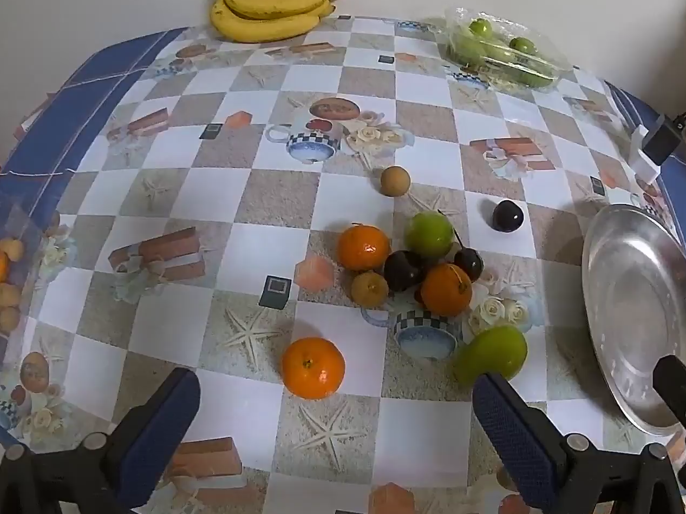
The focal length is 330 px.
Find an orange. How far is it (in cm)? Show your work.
Pixel: (312, 364)
Edges: (281, 368), (345, 368)
Size in the image = 345 - 281 = 64 px
Real size ≈ 3.9 cm
Depth = focal length · real size / size in the image = 330 · 3.9 / 64 = 20.1 cm
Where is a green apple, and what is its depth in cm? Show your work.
Pixel: (429, 235)
Edges: (429, 211), (429, 257)
Size in the image = 257 - 211 = 46 px
Real size ≈ 3.2 cm
Depth = focal length · real size / size in the image = 330 · 3.2 / 46 = 23.0 cm
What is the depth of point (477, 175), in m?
0.296
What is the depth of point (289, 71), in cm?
36.6
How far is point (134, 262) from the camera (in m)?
0.261
